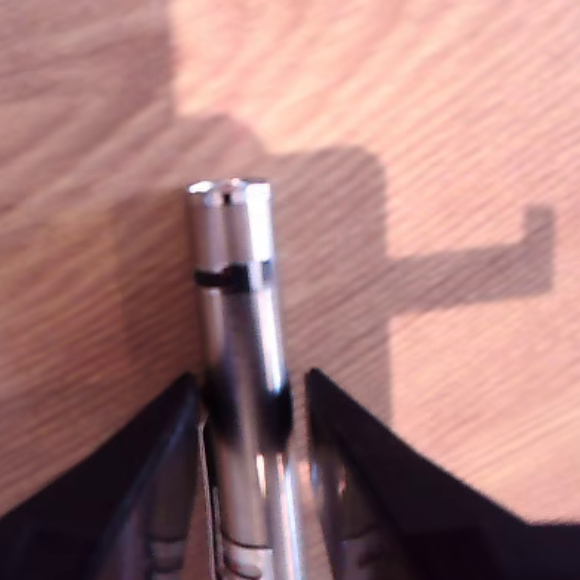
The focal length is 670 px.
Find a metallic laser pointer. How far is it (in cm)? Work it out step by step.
Position in the image: (248, 459)
Edge pixels: (204, 390), (288, 384)
Size in pixels = √((288 − 204)² + (390 − 384)²) = 84 px
True size ≈ 1.6 cm
Depth = focal length × true size ÷ size in pixels = 670 × 1.6 ÷ 84 = 12.8 cm
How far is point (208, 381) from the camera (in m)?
0.127
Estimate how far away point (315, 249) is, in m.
0.142
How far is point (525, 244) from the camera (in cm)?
14.9
